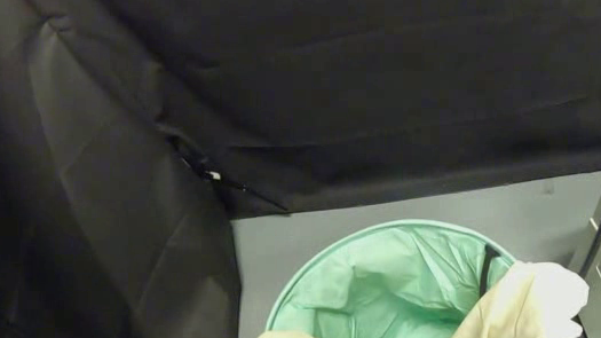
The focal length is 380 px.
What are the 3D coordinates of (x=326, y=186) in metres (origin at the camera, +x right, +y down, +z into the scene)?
(0.081, 0.060, 1.126)

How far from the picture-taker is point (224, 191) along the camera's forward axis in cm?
120.6

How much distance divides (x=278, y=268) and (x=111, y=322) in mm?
541

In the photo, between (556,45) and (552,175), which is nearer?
(556,45)

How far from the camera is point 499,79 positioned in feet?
2.602

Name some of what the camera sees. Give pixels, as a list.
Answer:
- round mint-green laundry hamper [377, 282]

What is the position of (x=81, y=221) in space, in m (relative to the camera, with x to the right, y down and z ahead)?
(-0.567, 0.134, 0.808)

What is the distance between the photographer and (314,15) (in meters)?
0.779

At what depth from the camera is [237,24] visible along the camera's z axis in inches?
32.34

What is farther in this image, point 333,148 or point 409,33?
point 333,148

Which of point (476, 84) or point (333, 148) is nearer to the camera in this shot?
point (476, 84)

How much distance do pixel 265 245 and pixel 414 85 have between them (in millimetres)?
728

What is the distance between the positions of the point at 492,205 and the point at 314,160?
549mm

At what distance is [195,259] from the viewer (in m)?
1.060

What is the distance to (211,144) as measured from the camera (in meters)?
1.086

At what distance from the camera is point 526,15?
0.674 meters

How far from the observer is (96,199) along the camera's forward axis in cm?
86.1

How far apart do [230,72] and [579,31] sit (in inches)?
35.56
